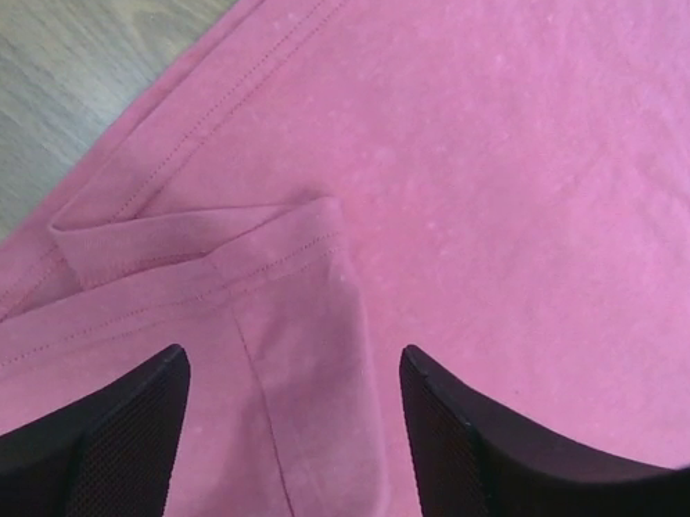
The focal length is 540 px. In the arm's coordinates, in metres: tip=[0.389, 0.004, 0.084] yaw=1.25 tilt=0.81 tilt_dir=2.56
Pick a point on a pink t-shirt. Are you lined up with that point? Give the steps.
Pink t-shirt: at (524, 124)
Where the gripper would land if lowered vertically: (253, 321)
Error right in the image ≈ 0.117 m
Error up in the image ≈ 0.081 m
Image right, in the arm's axes = (cos(yaw), sin(yaw)) = (cos(1.25), sin(1.25)) = (0.315, 0.949)
Image up, in the arm's axes = (-sin(yaw), cos(yaw)) = (-0.949, 0.315)
Move = error right × image right + error up × image up = 0.117 × (0.315, 0.949) + 0.081 × (-0.949, 0.315) = (-0.040, 0.137) m
Goal = tip + move = (0.389, 0.004) + (-0.040, 0.137) = (0.349, 0.141) m
Length of the move = √((-0.040)² + 0.137²) = 0.143 m
Lined up (within 0.02 m)? 0.143 ≥ 0.02, so no
